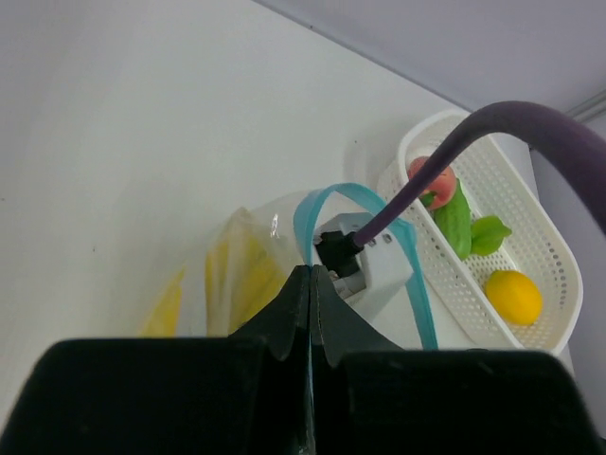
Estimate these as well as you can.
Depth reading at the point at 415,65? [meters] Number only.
0.675
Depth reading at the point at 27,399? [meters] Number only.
0.031
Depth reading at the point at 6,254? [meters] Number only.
0.314
